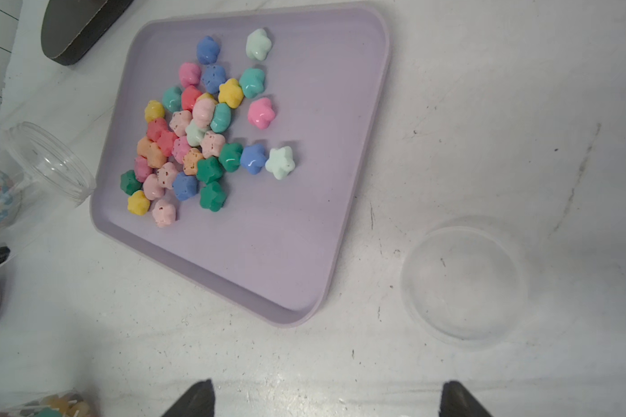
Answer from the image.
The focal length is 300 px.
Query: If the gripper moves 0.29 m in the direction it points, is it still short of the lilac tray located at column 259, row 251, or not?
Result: no
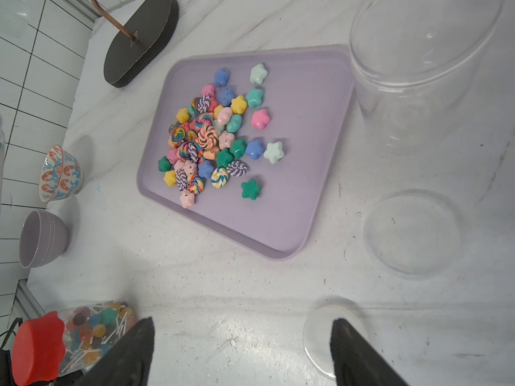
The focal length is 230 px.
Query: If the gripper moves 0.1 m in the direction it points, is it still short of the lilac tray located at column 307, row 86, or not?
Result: yes
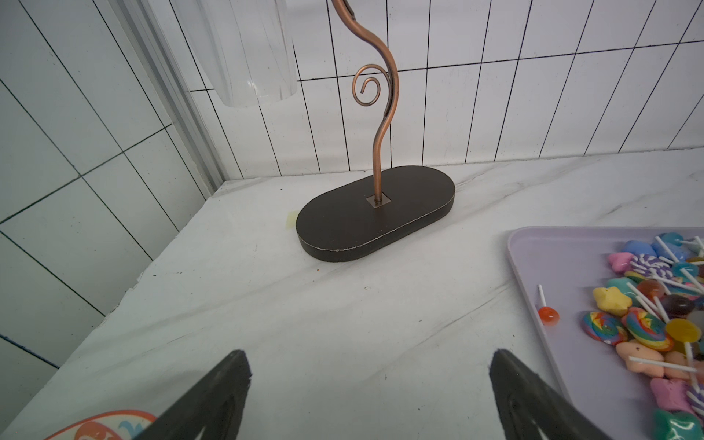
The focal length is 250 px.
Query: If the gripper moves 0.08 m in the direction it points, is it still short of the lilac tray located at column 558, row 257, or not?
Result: yes
